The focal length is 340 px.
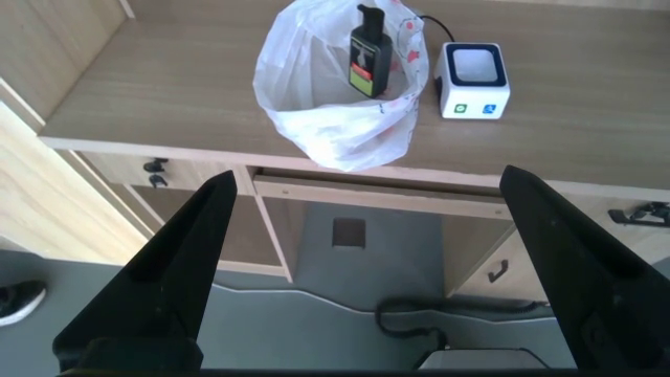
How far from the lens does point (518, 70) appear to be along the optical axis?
1.971ft

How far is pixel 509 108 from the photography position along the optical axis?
0.550 metres

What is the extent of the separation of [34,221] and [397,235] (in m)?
1.038

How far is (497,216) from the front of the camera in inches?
23.77

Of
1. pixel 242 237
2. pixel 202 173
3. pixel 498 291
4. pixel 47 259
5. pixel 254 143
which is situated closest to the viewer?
pixel 254 143

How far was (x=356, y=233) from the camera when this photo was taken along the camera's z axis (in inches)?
47.28

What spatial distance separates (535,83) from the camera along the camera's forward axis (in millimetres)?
583

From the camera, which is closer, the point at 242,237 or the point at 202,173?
the point at 202,173

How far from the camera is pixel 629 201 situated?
1.699 ft

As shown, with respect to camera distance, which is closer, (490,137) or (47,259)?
(490,137)

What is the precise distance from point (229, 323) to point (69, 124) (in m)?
0.728

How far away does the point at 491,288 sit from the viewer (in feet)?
3.061

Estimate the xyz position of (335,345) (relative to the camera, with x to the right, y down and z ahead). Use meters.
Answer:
(-0.001, 0.439, 1.007)

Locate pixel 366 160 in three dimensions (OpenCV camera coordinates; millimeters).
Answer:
(41, -45, 456)

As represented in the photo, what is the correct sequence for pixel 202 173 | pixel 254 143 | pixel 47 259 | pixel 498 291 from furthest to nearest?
pixel 47 259 → pixel 498 291 → pixel 202 173 → pixel 254 143

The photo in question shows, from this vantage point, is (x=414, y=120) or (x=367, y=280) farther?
(x=367, y=280)

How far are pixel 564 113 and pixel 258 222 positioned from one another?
83.3cm

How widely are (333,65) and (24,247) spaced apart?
118.9cm

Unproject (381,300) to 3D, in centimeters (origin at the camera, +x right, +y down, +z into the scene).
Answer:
(14.3, 32.8, 107.5)

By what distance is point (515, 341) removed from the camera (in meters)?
1.018

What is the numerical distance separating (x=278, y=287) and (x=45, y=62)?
0.813 m

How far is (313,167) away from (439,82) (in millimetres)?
243

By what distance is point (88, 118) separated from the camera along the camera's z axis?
527mm
